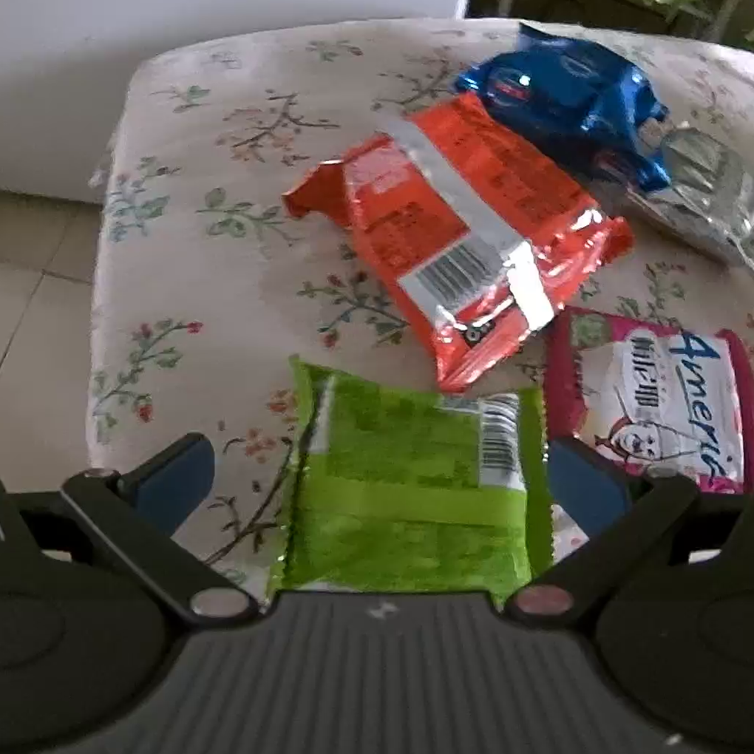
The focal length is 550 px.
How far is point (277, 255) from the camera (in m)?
0.200
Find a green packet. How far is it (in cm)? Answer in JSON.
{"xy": [406, 489], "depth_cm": 14.6}
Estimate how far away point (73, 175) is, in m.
0.477
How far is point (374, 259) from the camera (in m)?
0.178
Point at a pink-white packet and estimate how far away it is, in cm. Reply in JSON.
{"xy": [653, 395], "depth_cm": 16.8}
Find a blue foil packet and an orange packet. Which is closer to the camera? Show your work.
Blue foil packet: at (571, 95), depth ~ 20.8 cm
Orange packet: at (480, 239), depth ~ 17.5 cm
Depths: 17.5 < 20.8
Answer: orange packet
